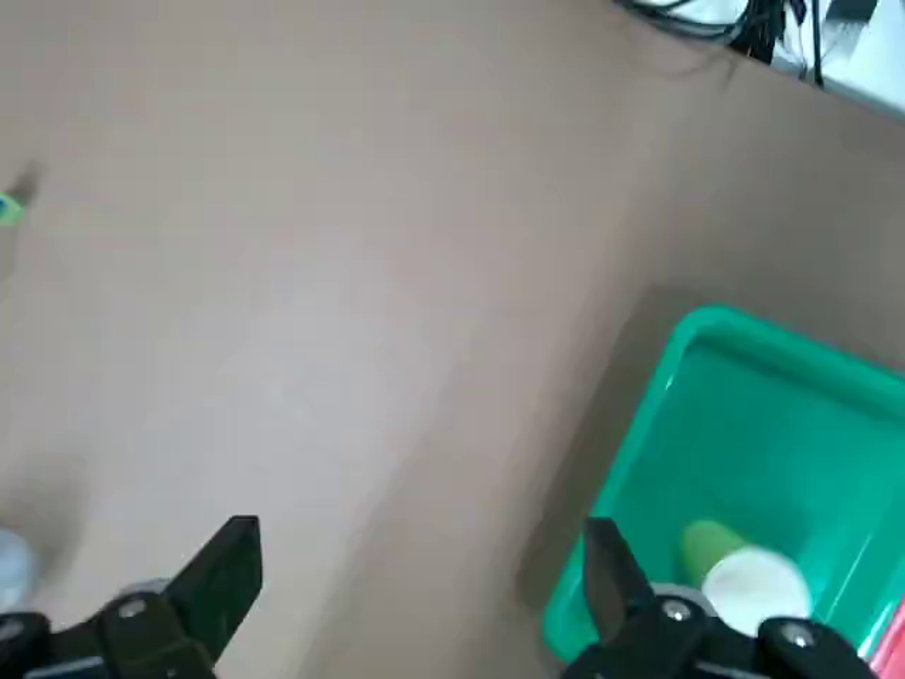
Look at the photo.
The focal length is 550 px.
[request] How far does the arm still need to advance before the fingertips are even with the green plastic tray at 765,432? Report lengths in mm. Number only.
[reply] 318
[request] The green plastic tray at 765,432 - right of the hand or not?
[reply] Yes.
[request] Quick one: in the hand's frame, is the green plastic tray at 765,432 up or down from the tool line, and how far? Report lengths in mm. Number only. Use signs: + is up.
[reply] -63
